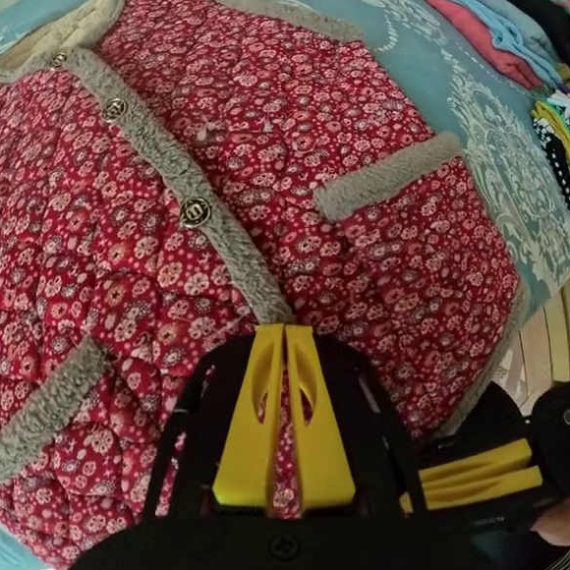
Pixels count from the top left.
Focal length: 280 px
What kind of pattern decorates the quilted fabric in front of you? It is covered in a print of many small flowers.
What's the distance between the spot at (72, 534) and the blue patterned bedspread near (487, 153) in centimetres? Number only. 69.6
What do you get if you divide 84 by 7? Twelve
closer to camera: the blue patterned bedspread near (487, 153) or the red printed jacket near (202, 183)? red printed jacket
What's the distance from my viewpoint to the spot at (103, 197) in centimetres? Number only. 19.0
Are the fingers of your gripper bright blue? No, they're yellow.
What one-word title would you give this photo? Vest
